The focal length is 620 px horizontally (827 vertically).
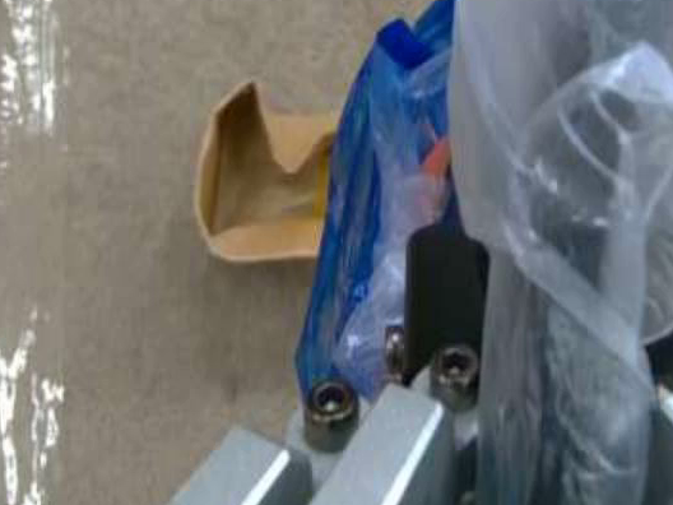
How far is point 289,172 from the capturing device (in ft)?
1.415

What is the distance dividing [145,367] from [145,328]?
0.020 meters

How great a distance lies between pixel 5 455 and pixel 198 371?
11.3cm

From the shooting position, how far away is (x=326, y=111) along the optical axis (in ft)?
1.637

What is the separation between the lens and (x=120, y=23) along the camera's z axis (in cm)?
49.3

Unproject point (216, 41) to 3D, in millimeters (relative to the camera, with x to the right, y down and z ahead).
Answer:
(-92, -124, 501)

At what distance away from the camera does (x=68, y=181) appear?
457mm

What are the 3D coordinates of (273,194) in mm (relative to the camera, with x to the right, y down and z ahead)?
(-43, -32, 456)

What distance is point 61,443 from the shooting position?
41.5 centimetres

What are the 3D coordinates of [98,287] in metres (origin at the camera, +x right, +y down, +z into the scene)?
(-0.155, 0.017, 0.441)

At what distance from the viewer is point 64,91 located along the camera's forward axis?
0.473 metres

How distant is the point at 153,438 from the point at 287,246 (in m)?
0.125

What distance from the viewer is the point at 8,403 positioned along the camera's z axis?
416mm

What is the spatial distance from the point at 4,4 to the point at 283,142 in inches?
8.52

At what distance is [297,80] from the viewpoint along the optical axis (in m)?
0.503

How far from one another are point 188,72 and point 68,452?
0.706ft

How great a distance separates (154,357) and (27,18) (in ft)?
0.697

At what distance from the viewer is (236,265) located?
45.9cm
